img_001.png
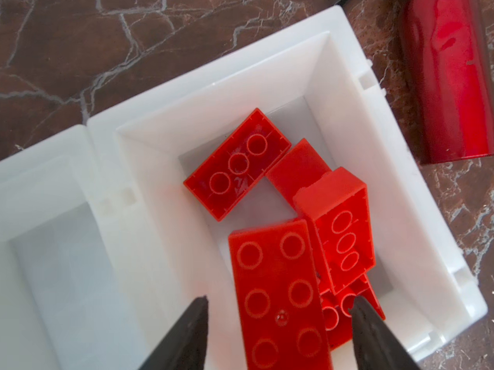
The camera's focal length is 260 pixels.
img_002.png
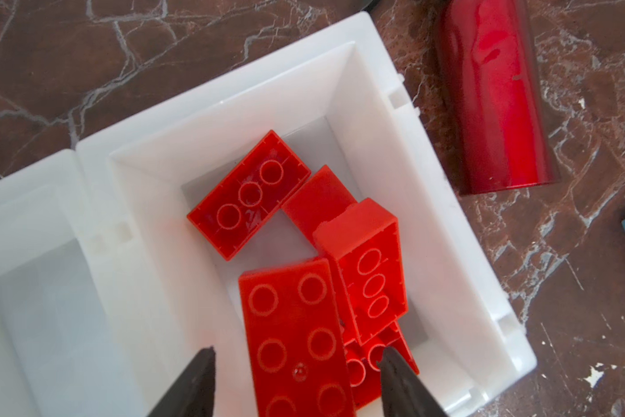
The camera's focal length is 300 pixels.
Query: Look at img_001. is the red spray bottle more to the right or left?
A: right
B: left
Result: A: right
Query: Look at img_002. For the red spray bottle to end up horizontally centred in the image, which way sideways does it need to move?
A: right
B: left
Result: B: left
